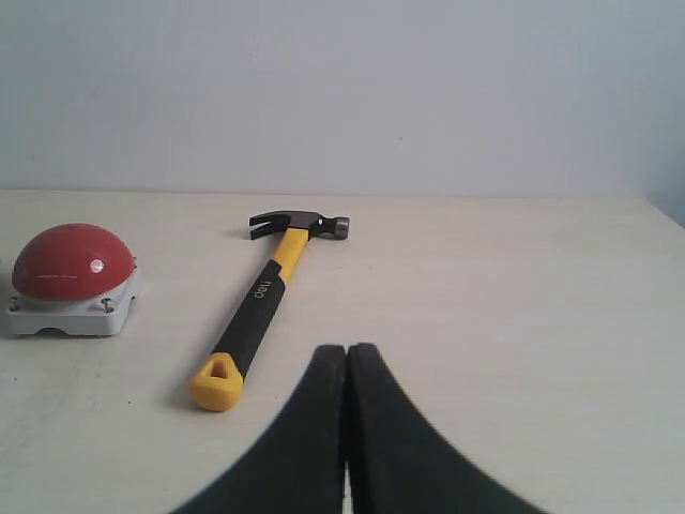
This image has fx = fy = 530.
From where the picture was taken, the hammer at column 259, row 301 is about 17 inches away.
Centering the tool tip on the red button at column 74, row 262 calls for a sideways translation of 8 inches left.
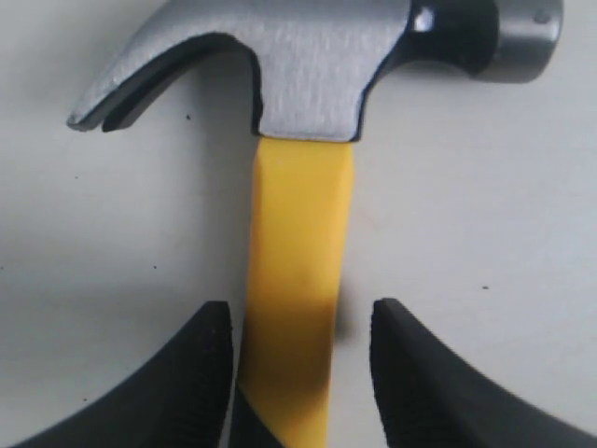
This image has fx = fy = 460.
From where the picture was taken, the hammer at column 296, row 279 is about 4 inches away.
